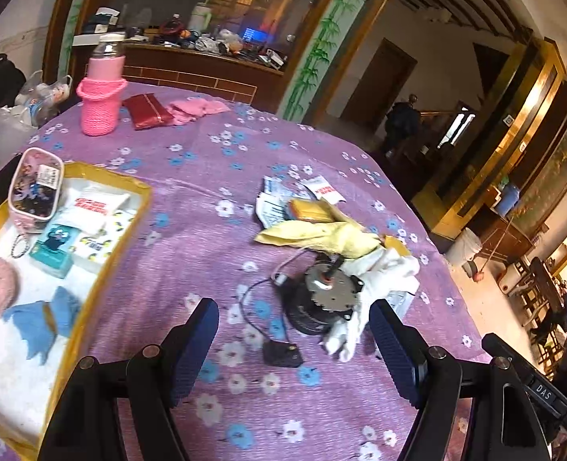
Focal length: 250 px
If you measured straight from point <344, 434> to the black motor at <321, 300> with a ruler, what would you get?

0.135 m.

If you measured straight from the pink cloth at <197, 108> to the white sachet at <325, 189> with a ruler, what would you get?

0.335 m.

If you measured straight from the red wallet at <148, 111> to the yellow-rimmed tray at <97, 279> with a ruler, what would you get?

0.402 m.

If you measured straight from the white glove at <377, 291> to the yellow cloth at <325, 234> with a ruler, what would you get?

0.102 m.

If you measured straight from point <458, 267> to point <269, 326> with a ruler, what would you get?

2.696 m.

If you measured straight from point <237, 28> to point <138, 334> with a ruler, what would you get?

1.372 m.

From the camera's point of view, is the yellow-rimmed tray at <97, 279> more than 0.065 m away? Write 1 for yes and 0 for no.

1

